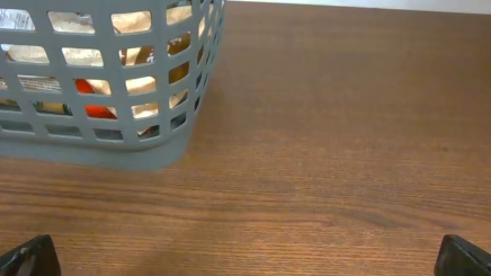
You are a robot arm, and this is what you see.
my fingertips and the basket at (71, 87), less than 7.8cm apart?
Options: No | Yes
No
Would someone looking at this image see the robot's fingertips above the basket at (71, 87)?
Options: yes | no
no
